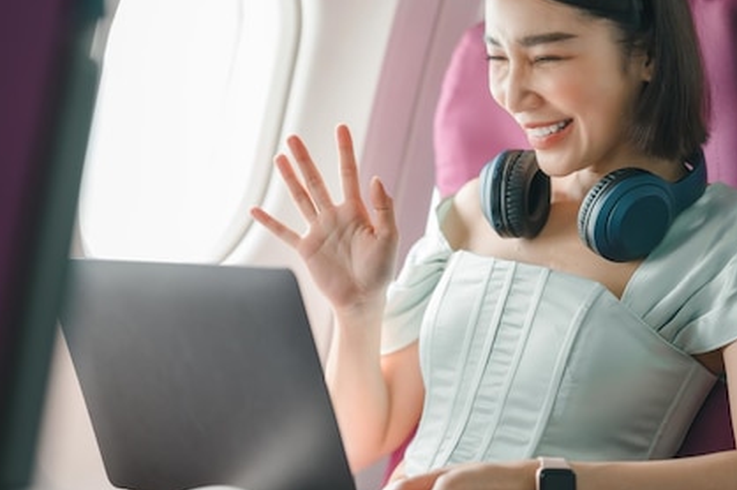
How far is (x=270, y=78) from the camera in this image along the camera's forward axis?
2853mm

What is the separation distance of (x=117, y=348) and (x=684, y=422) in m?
0.79

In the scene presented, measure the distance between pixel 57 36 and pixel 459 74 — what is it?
7.06 feet

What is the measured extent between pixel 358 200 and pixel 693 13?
58 cm

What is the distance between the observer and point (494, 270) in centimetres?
210

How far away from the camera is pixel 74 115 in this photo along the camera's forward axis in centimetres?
46

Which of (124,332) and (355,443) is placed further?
(355,443)

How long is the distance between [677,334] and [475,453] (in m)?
0.32

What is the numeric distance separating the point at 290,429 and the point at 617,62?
2.57 feet

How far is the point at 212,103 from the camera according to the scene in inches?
116

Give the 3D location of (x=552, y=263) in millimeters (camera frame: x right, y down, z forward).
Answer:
(261, 26, 2093)

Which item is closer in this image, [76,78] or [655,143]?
[76,78]

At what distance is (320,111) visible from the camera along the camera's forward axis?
2886mm

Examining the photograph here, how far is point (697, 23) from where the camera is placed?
2.20 meters

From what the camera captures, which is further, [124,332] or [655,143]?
[655,143]

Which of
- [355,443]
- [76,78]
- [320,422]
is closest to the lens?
[76,78]

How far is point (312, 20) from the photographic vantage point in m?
2.81

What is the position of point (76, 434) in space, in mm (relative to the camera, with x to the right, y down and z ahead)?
(-530, 344, 2736)

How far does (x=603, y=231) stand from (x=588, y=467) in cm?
37

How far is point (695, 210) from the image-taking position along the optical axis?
6.53ft

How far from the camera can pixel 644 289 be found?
6.45 ft

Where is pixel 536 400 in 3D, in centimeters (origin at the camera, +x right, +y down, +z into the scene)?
(22, 21, 198)

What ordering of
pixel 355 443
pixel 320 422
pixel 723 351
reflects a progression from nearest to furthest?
pixel 320 422
pixel 723 351
pixel 355 443
